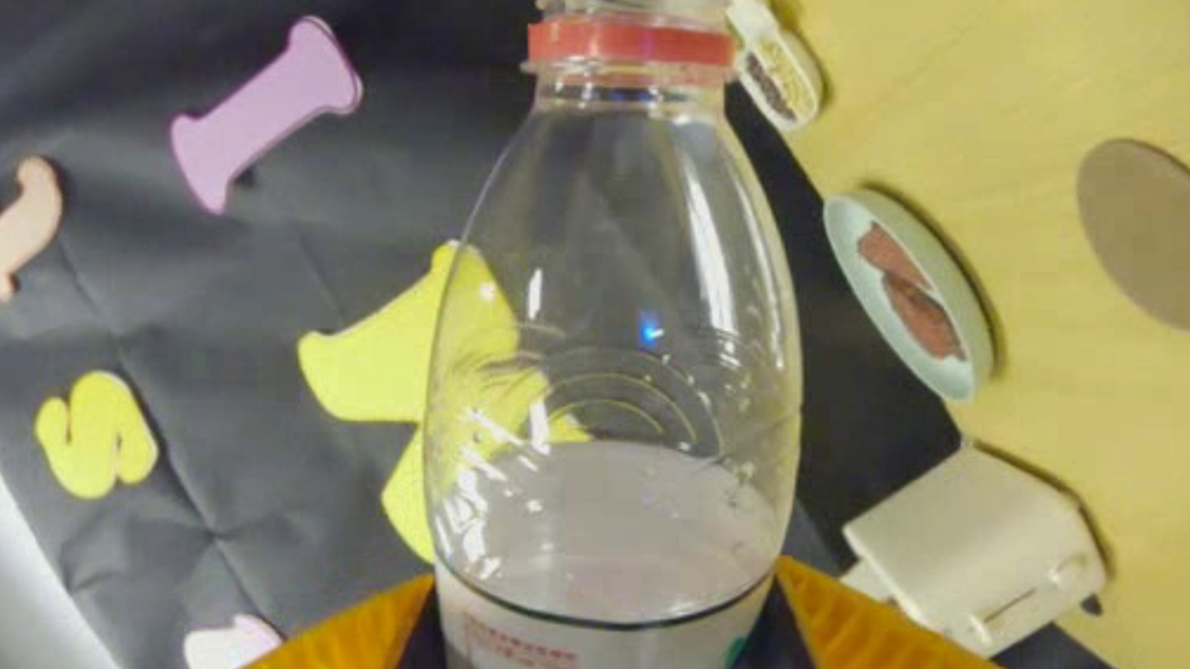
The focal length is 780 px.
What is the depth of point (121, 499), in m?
1.007
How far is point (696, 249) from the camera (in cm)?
10.5
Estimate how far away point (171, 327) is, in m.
0.976
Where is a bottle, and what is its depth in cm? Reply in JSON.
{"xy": [613, 372], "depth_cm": 10.2}
